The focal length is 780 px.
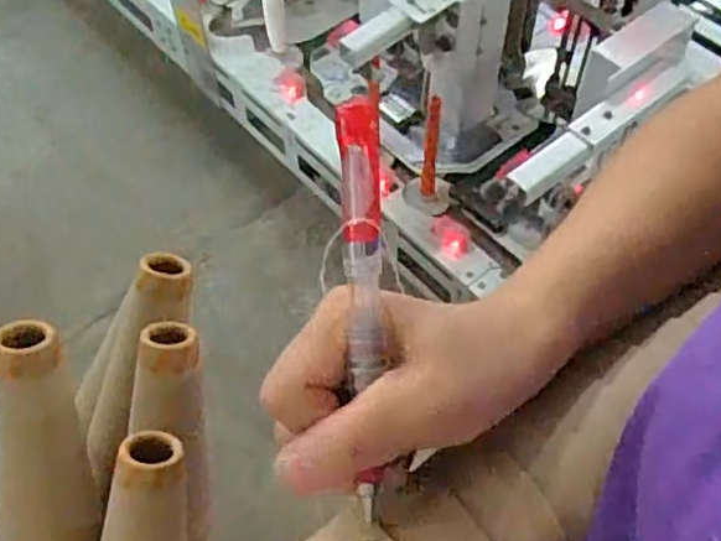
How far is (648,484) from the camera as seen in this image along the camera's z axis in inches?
10.35

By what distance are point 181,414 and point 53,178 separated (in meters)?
1.61

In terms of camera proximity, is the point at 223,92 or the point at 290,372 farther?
the point at 223,92

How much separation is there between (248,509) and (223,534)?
0.186ft

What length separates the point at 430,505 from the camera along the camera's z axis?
28.1 cm

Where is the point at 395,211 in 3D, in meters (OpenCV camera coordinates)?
(0.055, -0.093, 1.216)

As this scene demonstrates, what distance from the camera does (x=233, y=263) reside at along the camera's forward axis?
1632mm

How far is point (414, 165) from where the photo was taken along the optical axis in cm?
131.2

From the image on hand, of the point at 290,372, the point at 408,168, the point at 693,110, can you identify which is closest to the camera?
the point at 290,372

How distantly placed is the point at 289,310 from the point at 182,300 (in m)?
1.03

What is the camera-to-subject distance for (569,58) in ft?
4.41

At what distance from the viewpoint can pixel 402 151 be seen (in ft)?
4.30

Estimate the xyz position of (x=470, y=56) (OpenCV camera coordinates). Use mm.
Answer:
(168, -329, 1194)

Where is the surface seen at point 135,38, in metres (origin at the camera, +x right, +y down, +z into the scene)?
(-0.544, -0.560, 1.876)

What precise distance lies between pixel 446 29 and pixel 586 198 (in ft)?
2.74

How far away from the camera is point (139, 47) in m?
1.84

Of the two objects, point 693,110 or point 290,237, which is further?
point 290,237

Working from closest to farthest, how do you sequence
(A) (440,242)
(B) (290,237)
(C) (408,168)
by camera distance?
(A) (440,242), (C) (408,168), (B) (290,237)

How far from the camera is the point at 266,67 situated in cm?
143.4

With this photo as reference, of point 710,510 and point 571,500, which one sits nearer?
point 710,510

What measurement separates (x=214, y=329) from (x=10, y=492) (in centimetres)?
106.9

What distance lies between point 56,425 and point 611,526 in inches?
15.72

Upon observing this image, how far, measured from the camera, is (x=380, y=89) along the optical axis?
4.361 ft
